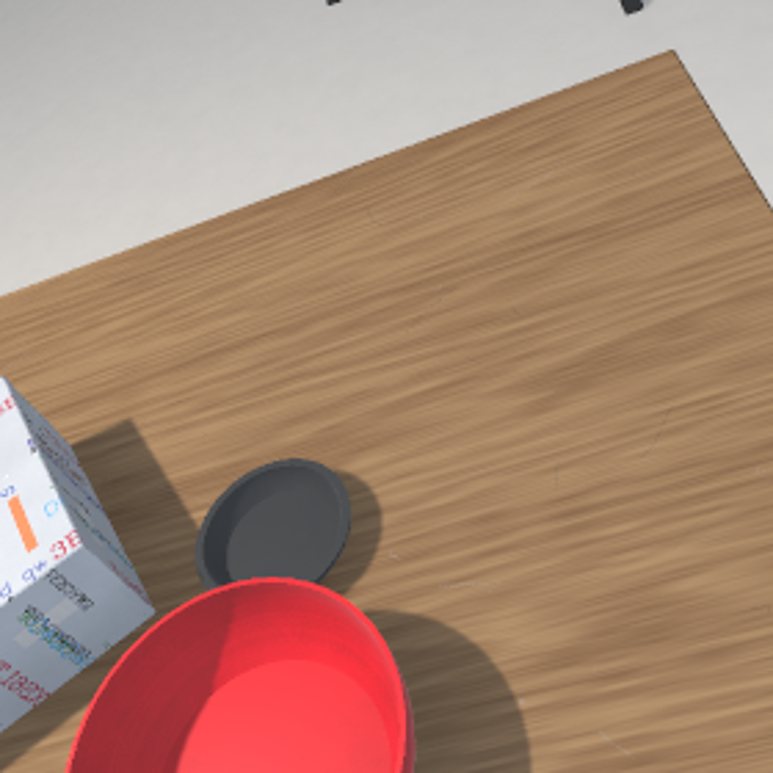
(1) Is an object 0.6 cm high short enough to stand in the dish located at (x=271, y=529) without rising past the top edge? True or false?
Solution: true
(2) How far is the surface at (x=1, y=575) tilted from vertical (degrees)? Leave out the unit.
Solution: 90
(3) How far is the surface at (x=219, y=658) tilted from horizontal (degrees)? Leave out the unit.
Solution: 52
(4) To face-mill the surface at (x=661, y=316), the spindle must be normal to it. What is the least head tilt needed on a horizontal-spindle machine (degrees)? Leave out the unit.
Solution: 90
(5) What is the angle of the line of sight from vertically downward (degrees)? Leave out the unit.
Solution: 45
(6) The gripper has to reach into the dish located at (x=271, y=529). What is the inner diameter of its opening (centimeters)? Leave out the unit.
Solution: 7.1
